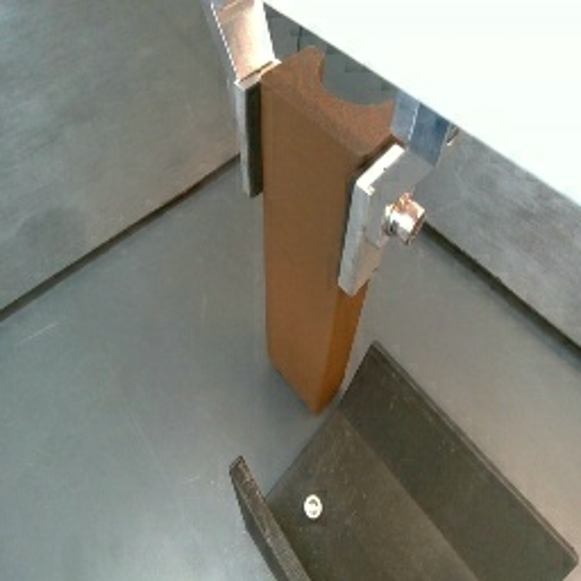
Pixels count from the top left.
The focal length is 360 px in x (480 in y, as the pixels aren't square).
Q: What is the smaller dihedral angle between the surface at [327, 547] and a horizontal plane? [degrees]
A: 1
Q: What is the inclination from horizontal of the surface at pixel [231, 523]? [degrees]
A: 0
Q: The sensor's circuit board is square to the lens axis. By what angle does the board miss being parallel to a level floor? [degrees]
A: 39
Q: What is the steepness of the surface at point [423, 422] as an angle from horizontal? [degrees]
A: 49
